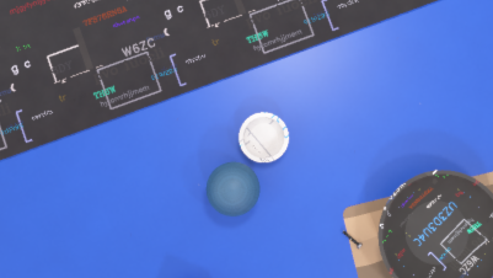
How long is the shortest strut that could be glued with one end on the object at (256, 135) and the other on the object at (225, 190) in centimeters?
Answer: 0.9 centimeters
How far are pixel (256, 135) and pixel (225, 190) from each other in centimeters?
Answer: 8.2 centimeters
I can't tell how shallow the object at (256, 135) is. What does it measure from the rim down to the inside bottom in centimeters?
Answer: 1.7 centimeters
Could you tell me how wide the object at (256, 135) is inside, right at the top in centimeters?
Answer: 4.5 centimeters
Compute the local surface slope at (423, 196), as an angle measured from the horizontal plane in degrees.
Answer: 40°
